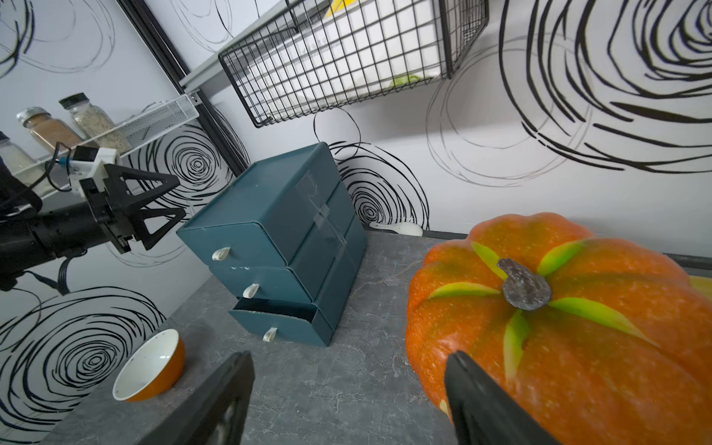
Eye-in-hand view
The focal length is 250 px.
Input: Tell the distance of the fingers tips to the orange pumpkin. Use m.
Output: Around 0.18 metres
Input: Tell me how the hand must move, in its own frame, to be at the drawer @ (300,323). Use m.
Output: Left 0.07 metres, down 0.20 metres, forward 0.20 metres
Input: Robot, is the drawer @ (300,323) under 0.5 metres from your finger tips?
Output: Yep
